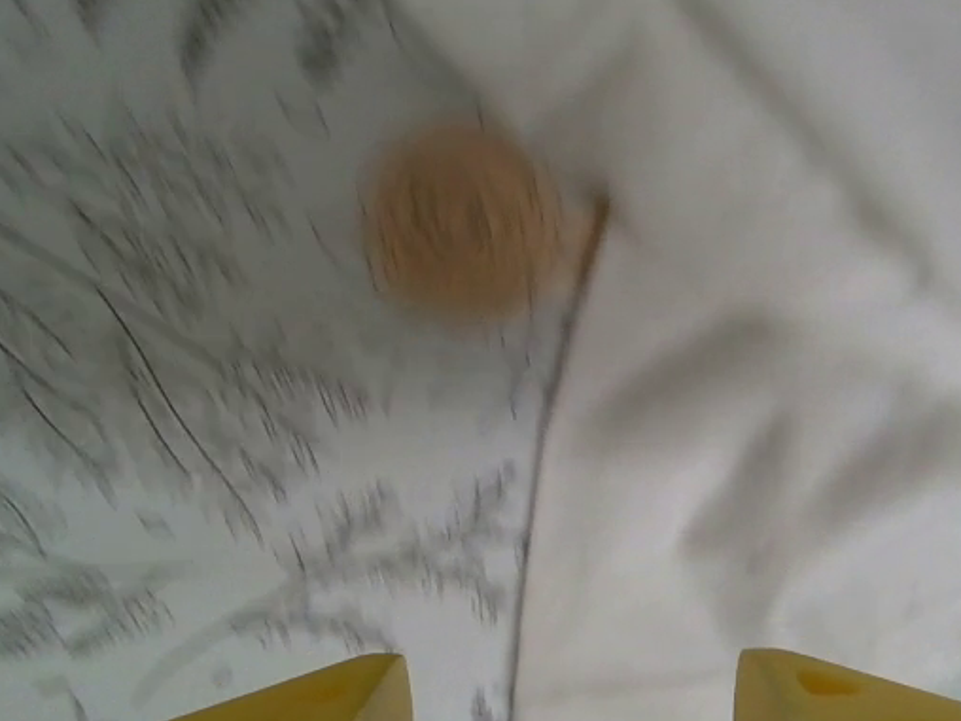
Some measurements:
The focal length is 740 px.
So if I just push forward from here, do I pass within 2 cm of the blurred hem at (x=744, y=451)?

No

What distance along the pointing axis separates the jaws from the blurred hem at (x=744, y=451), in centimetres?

~8.0 cm

